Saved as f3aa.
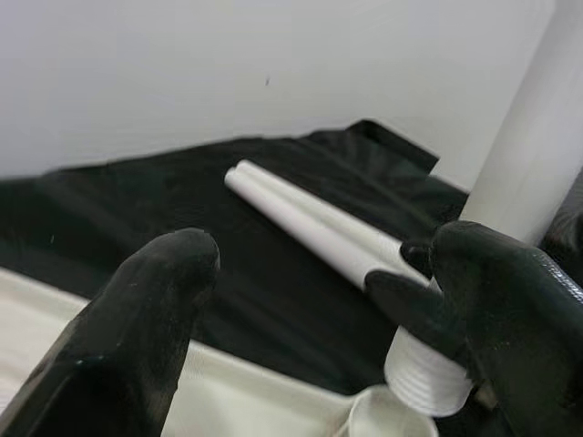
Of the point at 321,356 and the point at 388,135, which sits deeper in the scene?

Between the point at 321,356 and the point at 388,135, the greater distance from the camera belongs to the point at 388,135.

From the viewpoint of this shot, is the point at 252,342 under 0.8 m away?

yes

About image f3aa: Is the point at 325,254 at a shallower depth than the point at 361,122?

yes

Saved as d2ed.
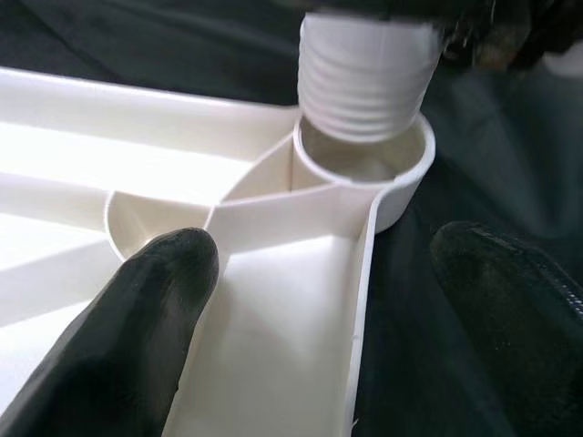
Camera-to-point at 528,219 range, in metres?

The point at 528,219 sits 0.197 m from the camera.

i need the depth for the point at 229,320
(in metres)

The range from the camera to the point at 229,320 is 0.158 m.

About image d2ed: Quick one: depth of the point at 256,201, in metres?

The camera sees the point at 256,201 at a depth of 0.154 m.

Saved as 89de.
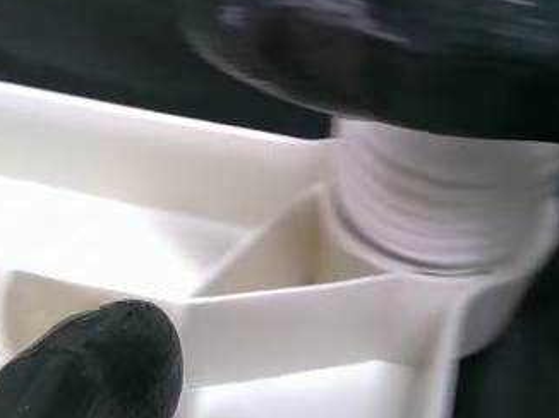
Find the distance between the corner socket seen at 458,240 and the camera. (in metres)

Looking through the camera, the corner socket seen at 458,240 is about 0.165 m away.

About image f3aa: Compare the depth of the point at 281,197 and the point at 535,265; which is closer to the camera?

Weighing the point at 281,197 against the point at 535,265 for camera distance, the nearer is the point at 535,265.

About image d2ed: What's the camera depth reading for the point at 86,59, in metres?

The distance from the camera to the point at 86,59 is 0.268 m.

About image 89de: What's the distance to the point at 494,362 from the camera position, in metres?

The point at 494,362 has a depth from the camera of 0.202 m.

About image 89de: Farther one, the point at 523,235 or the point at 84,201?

Of the point at 523,235 and the point at 84,201, the more remote from the camera is the point at 84,201.

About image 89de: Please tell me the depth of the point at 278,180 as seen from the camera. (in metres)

The point at 278,180 lies at roughly 0.206 m from the camera.

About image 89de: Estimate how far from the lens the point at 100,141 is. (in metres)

The camera is separated from the point at 100,141 by 0.219 m.

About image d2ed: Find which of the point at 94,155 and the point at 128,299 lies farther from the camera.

Seen from the camera, of the point at 94,155 and the point at 128,299 the further one is the point at 94,155.

